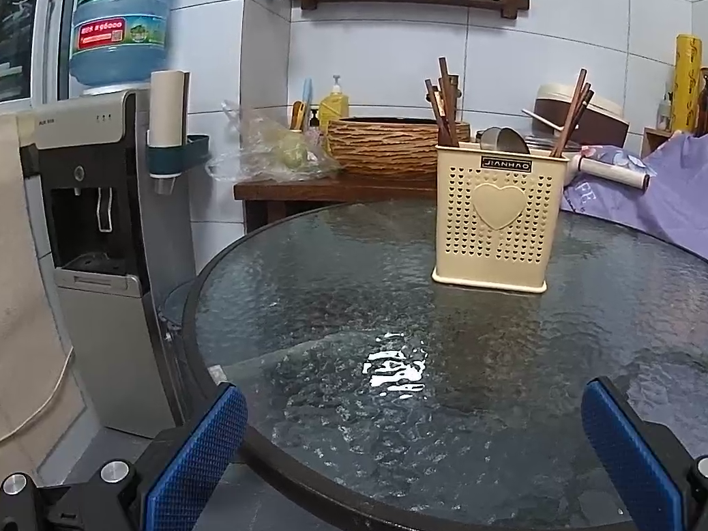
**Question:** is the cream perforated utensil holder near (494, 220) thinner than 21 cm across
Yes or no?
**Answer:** yes

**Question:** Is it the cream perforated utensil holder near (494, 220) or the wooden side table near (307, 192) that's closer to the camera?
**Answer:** cream perforated utensil holder

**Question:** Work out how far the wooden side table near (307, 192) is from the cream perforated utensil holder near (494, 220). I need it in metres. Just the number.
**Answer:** 0.633

